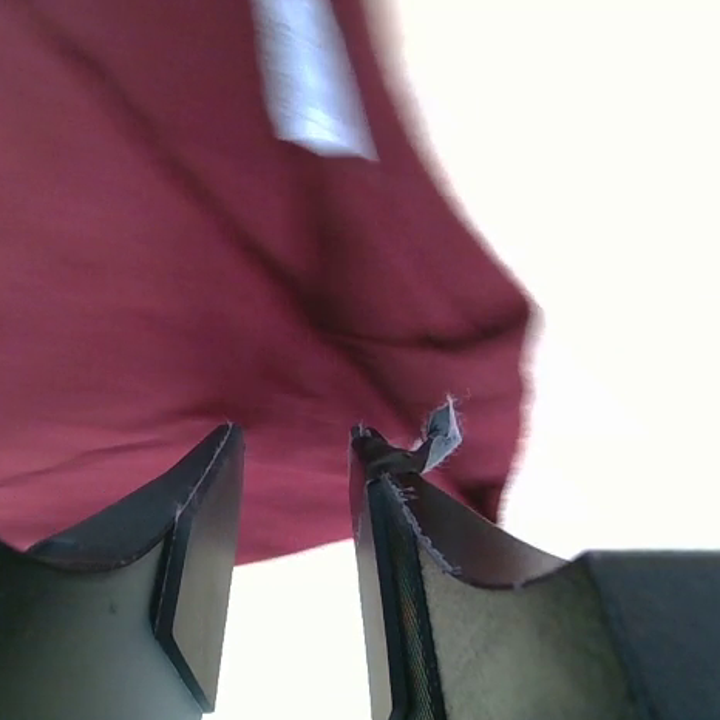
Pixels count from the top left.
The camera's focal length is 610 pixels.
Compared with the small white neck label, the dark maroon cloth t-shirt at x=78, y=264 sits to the left in the photo.
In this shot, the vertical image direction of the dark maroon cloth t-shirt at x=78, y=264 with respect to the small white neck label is down.
